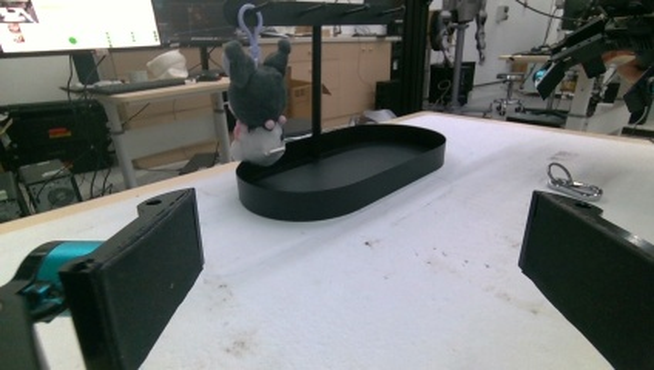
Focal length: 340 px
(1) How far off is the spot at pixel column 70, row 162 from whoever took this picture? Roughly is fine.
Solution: roughly 90 inches
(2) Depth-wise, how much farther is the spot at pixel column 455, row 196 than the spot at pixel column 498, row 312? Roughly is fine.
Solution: roughly 6 inches
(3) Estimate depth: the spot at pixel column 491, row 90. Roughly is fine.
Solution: roughly 178 inches
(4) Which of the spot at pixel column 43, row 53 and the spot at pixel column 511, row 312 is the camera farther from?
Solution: the spot at pixel column 43, row 53
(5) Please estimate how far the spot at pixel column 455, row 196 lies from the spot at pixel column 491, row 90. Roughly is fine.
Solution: roughly 191 inches
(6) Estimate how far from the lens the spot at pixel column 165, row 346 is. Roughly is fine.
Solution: roughly 7 inches
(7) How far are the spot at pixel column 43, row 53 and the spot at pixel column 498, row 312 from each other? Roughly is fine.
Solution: roughly 67 inches
